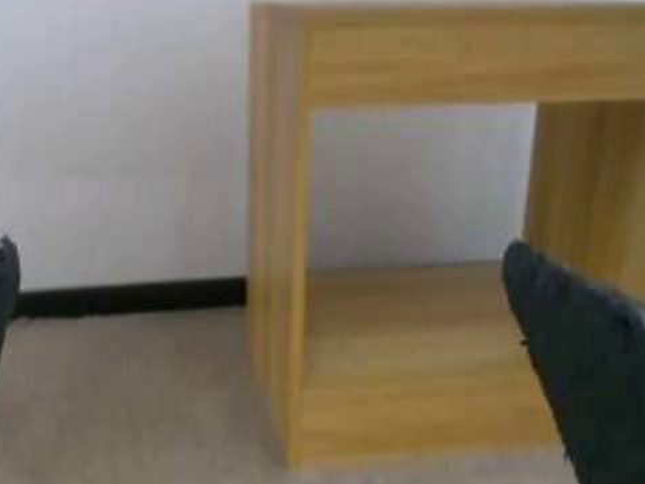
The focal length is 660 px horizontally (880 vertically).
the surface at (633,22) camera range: 890 millimeters
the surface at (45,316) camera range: 1226 millimeters
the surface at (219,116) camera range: 1253 millimeters
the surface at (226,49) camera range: 1232 millimeters
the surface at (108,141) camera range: 1202 millimeters
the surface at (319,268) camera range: 1365 millimeters
